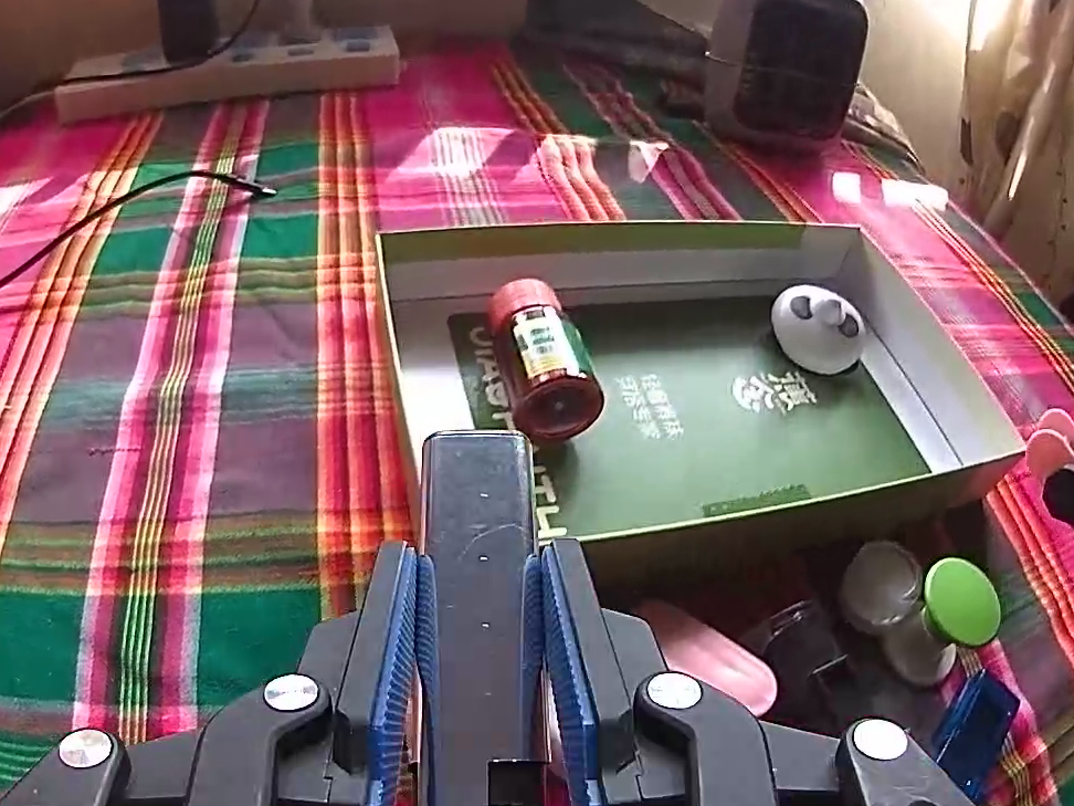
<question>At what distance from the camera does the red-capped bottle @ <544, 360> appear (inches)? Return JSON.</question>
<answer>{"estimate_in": 8.7}</answer>
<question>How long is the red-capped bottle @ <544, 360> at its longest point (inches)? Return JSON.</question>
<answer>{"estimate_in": 2.4}</answer>
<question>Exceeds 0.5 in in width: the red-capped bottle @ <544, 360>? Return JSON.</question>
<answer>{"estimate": true}</answer>
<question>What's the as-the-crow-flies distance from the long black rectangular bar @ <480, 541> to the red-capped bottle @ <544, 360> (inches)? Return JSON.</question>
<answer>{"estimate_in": 4.2}</answer>
